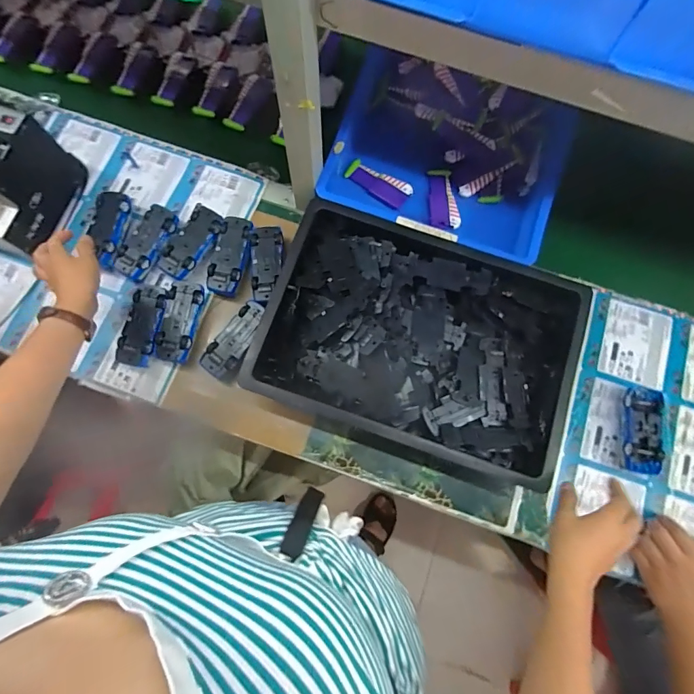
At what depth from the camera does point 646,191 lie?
28.64 inches

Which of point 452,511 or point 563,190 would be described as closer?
point 452,511

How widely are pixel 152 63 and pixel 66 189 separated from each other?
0.981 feet

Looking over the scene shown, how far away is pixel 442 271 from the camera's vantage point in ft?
2.10

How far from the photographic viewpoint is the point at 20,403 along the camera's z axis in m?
0.41

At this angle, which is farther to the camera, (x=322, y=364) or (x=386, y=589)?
(x=322, y=364)

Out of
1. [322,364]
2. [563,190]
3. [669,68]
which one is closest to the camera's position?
[669,68]

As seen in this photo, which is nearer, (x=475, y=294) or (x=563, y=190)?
(x=475, y=294)

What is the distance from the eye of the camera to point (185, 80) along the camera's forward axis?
2.539ft

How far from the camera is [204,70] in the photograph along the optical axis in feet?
2.54

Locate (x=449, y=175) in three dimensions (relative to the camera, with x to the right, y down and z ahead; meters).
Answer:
(0.190, -0.316, 0.749)

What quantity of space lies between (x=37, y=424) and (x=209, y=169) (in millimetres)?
513

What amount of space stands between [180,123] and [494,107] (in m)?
0.57

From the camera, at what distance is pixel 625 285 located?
789mm

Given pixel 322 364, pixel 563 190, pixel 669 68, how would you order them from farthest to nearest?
pixel 563 190, pixel 322 364, pixel 669 68

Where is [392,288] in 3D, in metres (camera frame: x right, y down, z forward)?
(0.069, -0.088, 0.618)

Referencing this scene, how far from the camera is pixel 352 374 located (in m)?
0.58

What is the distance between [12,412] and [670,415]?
2.993 feet

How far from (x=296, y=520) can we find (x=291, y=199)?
1.771 feet

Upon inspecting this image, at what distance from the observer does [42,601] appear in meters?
0.20

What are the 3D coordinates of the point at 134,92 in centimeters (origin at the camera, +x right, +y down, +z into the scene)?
(-39.0, -46.8, 74.5)

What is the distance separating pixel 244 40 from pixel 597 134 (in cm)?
67.2

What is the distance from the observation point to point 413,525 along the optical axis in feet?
4.50
